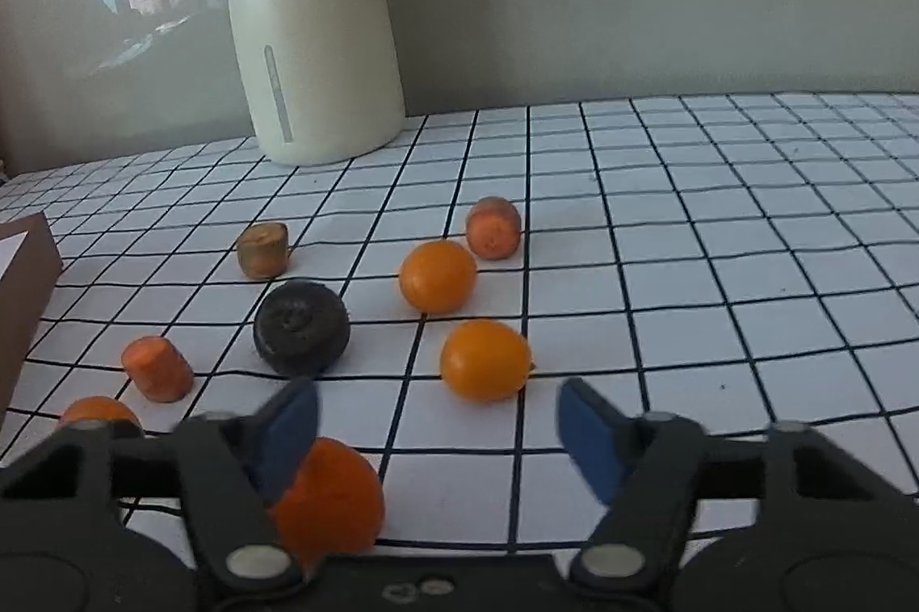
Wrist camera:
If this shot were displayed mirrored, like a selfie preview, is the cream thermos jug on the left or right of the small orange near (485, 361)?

Right

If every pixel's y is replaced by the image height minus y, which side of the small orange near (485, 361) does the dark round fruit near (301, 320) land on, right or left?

Left

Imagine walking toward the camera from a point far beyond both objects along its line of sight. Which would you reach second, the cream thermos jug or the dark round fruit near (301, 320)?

The dark round fruit

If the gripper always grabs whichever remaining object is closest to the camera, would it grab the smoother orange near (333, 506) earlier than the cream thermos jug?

Yes

